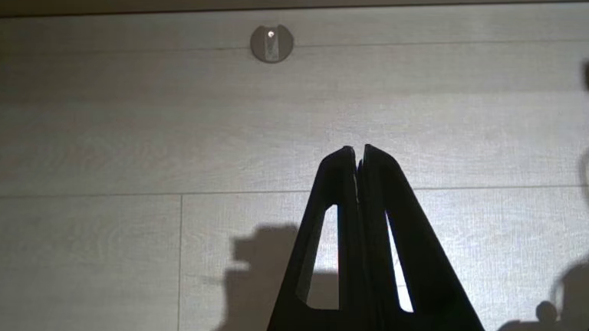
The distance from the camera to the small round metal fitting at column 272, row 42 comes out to 0.685 metres.
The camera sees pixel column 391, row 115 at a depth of 0.656 metres.
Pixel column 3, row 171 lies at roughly 0.678 metres from the camera.
